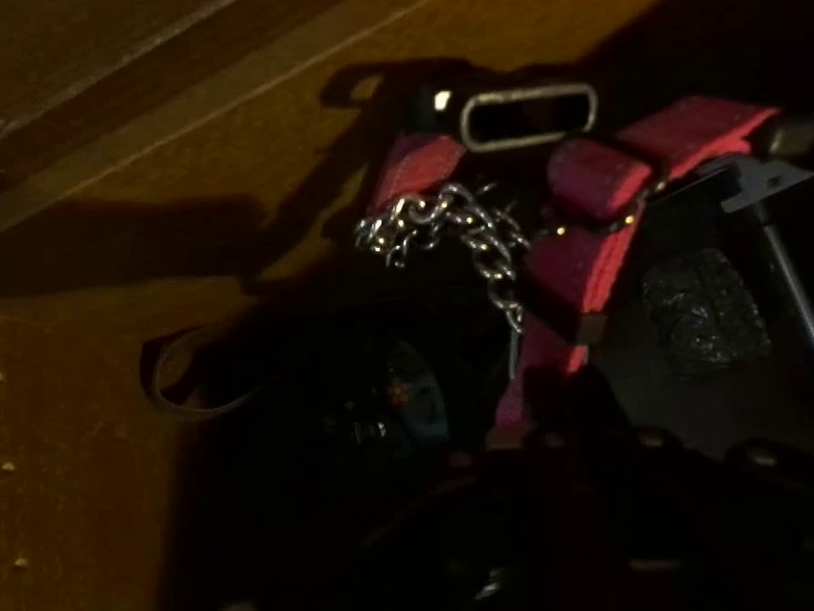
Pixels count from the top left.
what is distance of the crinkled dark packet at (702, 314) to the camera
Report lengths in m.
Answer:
Approximately 0.440 m
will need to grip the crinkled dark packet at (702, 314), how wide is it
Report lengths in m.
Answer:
Approximately 0.061 m
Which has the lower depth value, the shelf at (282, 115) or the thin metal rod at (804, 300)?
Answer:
The shelf
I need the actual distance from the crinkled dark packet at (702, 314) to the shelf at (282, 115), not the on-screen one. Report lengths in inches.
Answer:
Approximately 13.3 in
